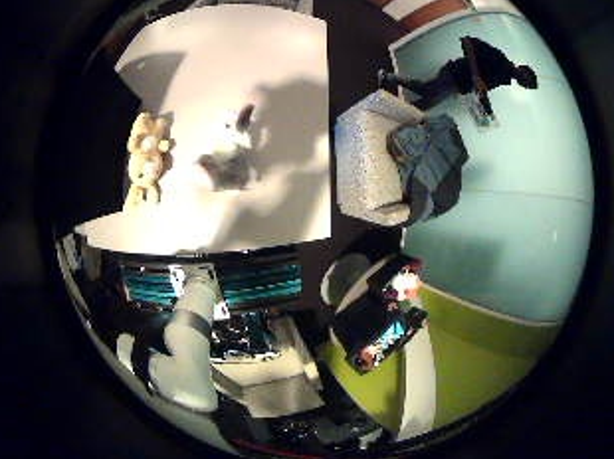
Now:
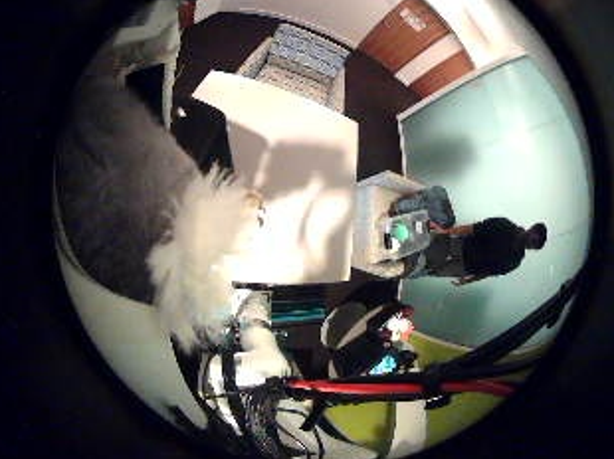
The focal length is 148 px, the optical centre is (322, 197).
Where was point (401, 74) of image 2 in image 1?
[389, 8]
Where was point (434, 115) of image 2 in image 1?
[431, 45]
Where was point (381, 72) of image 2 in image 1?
[366, 8]
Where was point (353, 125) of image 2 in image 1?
[320, 26]
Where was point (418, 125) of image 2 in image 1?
[414, 55]
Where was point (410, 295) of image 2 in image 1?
[417, 247]
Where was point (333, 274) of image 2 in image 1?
[302, 228]
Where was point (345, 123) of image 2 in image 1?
[306, 21]
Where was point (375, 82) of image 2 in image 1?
[358, 14]
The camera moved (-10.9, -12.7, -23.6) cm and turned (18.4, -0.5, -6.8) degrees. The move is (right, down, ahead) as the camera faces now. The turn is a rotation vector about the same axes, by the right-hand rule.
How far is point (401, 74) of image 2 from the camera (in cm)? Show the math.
Match in image 1: (389, 8)
Lens distortion: too large to triangulate
Depth ≈ 318.0 cm
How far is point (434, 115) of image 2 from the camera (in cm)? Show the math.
Match in image 1: (431, 45)
Lens distortion: too large to triangulate
Depth ≈ 183.9 cm
